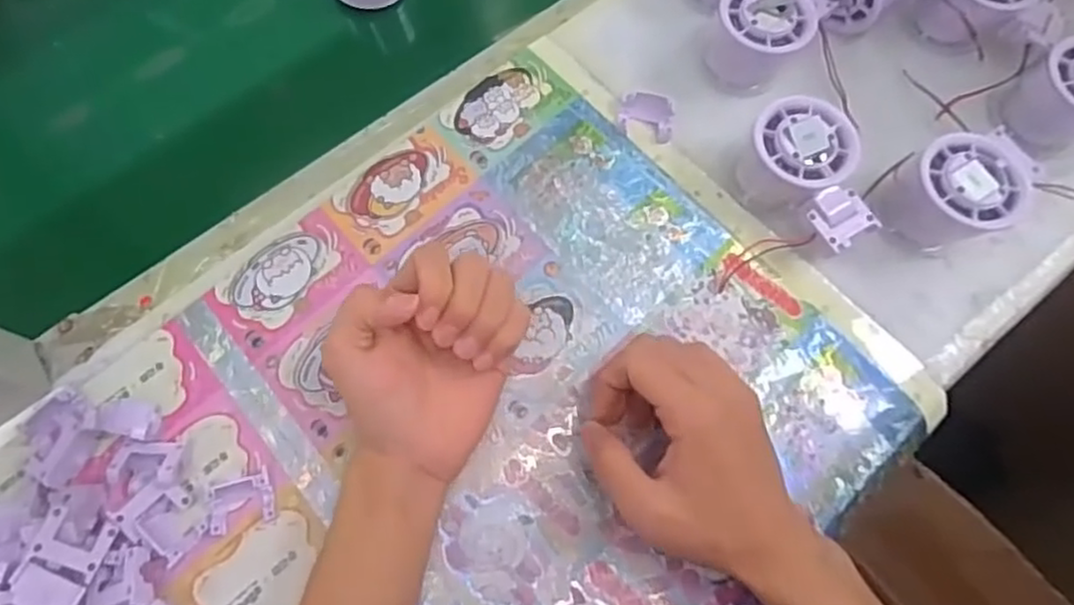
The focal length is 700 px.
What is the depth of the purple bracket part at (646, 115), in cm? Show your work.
Opposite edges: (616, 116), (674, 116)
Physical span ≈ 3.8 cm
Apparent span = 674 - 616 = 58 px
Distance from the camera = focal length · physical span / apparent span = 700 · 3.8 / 58 = 45.9 cm
